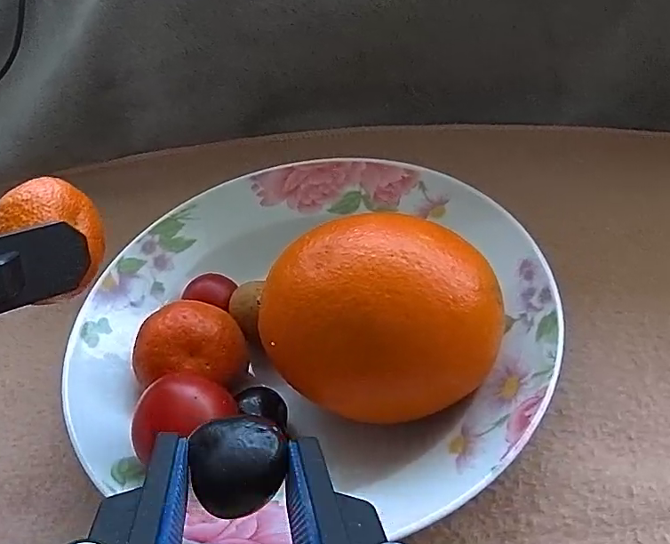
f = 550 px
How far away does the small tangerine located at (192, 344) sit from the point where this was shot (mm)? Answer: 175 mm
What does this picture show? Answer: A gripper holds a small, dark, shiny fruit over a white floral plate with a large orange fruit and several smaller red, orange, brown and dark ones, while another orange fruit sits off to the left.
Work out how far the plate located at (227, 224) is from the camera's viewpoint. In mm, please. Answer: 244 mm
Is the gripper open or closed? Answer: It is closed around a small dark fruit.
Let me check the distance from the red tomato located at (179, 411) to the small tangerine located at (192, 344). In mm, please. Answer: 32 mm
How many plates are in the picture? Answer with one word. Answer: One
